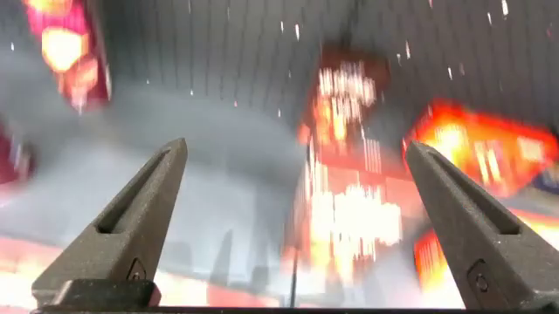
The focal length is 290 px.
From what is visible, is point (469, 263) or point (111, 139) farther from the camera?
point (111, 139)

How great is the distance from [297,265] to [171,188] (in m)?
0.244

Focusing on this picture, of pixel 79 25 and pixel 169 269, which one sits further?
pixel 79 25

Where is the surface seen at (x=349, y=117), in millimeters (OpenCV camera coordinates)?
(97, -53, 389)

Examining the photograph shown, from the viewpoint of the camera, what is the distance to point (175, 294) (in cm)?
27.6

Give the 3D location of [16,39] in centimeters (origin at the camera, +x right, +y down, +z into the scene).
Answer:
(-42.6, -18.9, 46.1)

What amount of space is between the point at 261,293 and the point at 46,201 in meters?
0.255

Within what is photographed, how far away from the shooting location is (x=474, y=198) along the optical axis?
9.0 cm

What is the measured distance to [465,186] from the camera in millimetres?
95

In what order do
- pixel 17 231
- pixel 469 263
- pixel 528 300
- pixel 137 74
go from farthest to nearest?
1. pixel 137 74
2. pixel 17 231
3. pixel 469 263
4. pixel 528 300

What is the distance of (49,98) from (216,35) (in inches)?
10.21

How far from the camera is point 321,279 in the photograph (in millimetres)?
308

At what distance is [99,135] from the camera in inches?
15.07

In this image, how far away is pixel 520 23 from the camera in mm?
352

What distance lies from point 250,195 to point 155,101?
224 millimetres

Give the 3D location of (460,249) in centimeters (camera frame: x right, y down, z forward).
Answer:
(5.7, 3.0, 8.9)

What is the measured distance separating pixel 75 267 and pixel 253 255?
0.858 feet

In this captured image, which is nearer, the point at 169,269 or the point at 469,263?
the point at 469,263

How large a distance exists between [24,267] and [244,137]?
0.283 m

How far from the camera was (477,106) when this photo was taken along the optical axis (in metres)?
0.439

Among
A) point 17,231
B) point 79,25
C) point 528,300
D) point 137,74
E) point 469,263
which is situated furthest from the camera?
point 137,74

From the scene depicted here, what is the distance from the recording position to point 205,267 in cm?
29.5

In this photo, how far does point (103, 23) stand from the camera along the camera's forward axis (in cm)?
40.1
